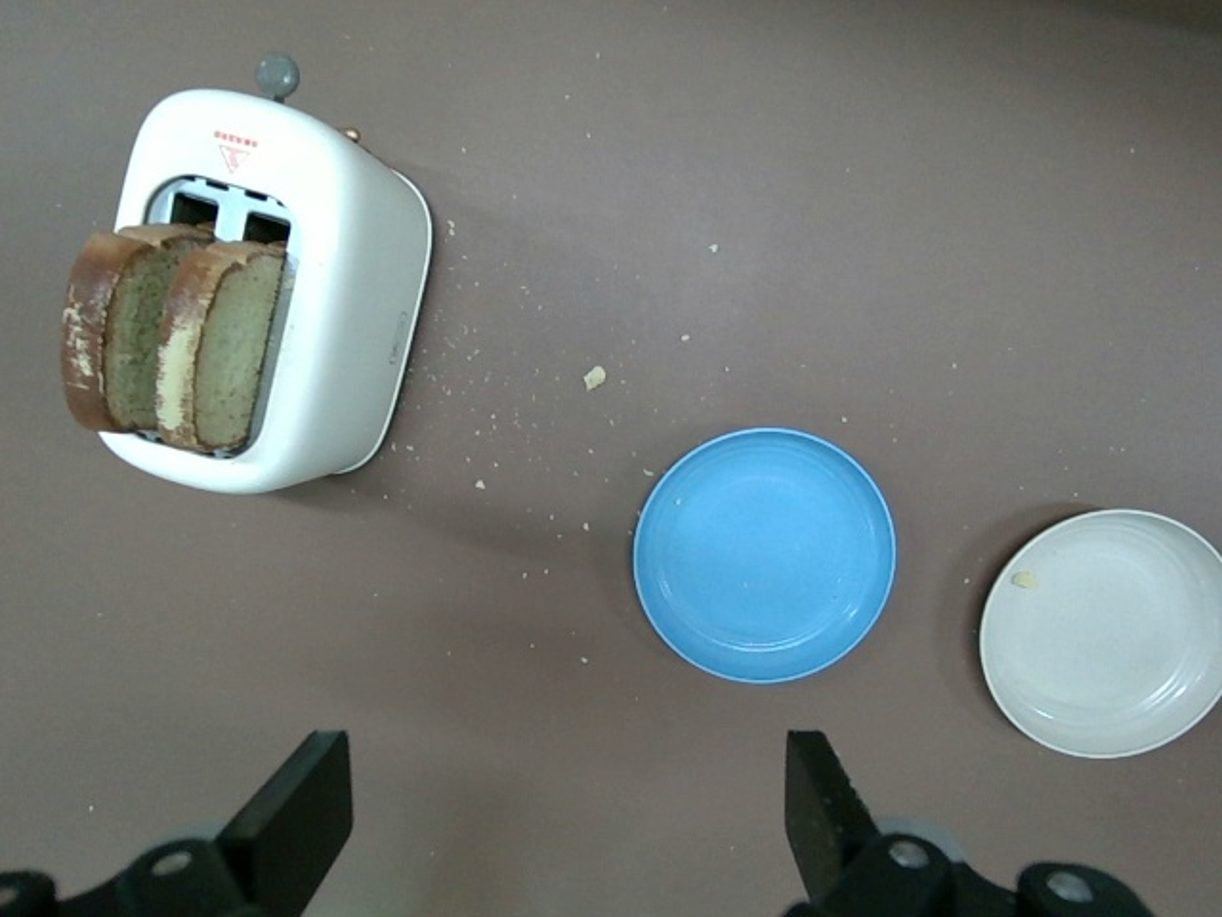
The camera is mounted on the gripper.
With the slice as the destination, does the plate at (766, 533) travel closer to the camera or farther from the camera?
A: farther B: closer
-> B: closer
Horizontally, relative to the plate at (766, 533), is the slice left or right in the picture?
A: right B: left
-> B: left
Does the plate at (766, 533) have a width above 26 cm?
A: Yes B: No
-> B: No
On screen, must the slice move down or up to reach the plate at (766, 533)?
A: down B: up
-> A: down
